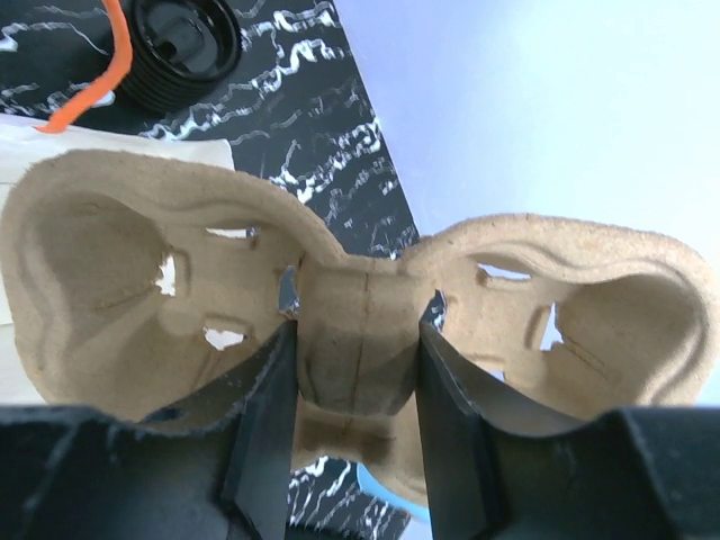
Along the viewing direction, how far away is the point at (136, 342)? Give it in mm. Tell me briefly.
Measured from the camera, the point at (136, 342) is 164mm away.
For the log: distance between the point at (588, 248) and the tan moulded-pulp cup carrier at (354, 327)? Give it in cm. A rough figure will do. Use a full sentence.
The real-world distance between the point at (588, 248) and the tan moulded-pulp cup carrier at (354, 327) is approximately 7cm.
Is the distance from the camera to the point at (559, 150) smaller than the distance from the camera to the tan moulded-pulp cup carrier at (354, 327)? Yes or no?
No.
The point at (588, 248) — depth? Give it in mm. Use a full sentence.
In this image, the depth of the point at (588, 248) is roughly 114mm.
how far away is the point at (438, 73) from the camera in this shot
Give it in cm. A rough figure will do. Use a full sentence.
The range from the camera to the point at (438, 73) is 55cm.
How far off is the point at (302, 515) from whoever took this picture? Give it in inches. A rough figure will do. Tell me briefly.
The point at (302, 515) lies at roughly 23in from the camera.
